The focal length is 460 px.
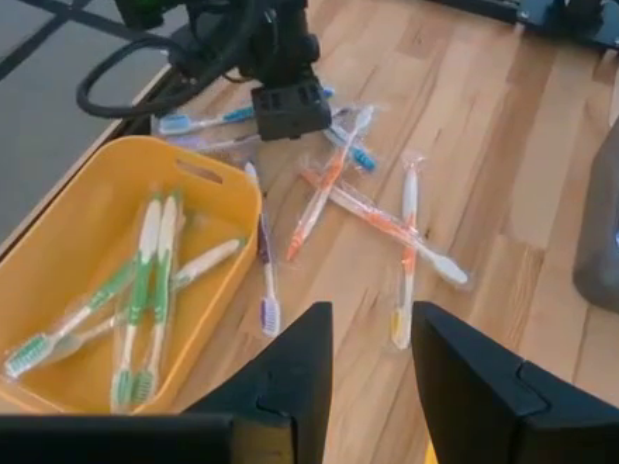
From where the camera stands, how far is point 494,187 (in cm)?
42.6

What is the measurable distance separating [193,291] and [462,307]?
0.223 meters

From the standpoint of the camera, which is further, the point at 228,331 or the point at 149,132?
the point at 149,132

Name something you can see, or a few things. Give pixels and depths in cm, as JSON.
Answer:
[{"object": "yellow tray", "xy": [40, 280], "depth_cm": 34.6}]

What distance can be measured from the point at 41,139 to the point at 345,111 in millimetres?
1494

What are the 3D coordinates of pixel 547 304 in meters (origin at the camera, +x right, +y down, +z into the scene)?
(0.200, 0.061, 0.368)

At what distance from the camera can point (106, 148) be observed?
371 mm

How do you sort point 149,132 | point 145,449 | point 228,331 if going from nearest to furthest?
1. point 145,449
2. point 228,331
3. point 149,132

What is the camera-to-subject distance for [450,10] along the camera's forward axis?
1.836ft

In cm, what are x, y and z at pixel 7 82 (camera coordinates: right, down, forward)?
(-112.4, -55.9, 176.1)

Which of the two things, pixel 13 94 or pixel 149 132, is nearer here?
pixel 149 132

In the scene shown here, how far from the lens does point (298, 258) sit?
0.401 m

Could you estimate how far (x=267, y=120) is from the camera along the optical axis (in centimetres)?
33.7

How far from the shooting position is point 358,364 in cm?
35.3

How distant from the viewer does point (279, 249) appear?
16.01 inches

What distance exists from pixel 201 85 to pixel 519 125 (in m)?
0.321

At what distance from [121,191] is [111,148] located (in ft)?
0.132

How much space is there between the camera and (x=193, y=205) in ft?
1.368
